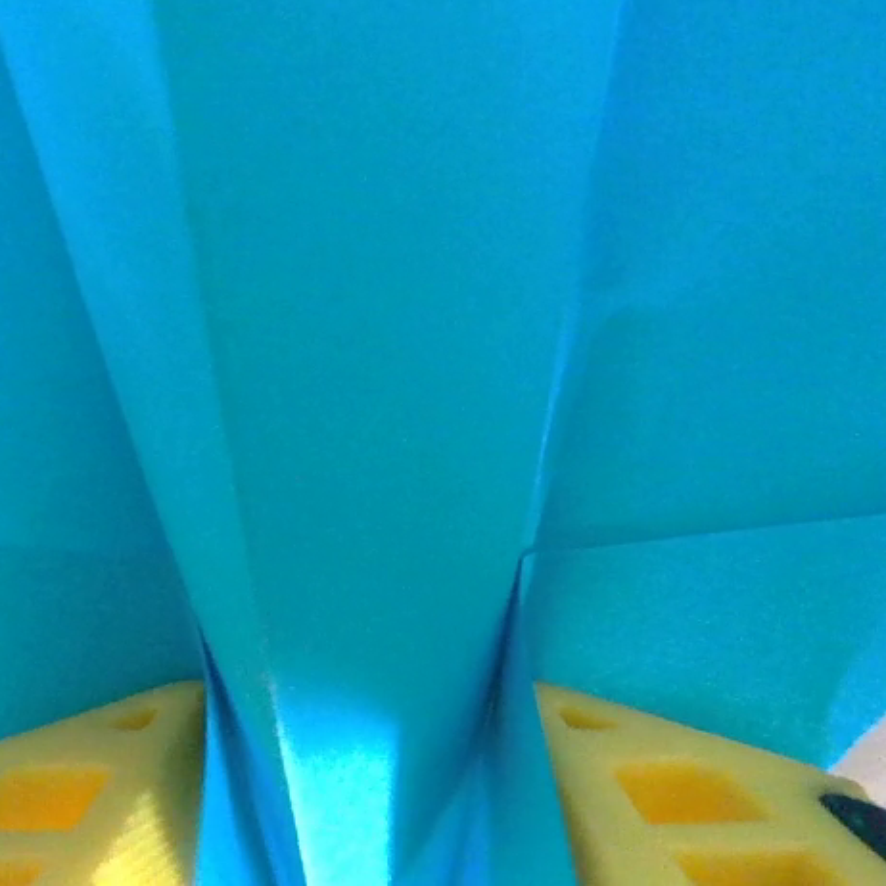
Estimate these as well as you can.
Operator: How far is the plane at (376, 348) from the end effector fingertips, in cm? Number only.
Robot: 5.3
